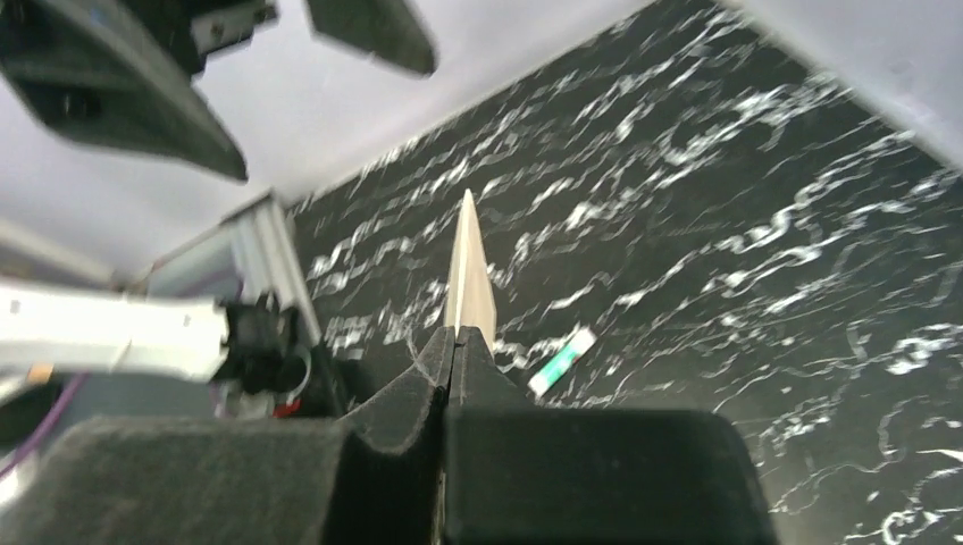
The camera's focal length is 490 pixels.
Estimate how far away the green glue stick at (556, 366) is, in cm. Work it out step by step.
Real size ~ 8.9 cm
Endpoints: (533, 390), (591, 332)
Size in the image = sqrt((591 - 533)**2 + (390 - 332)**2) = 82 px
Depth = focal length * real size / size in the image = 490 * 8.9 / 82 = 53.2 cm
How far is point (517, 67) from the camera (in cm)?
74.4
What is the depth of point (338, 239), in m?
0.698
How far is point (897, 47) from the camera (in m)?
0.530
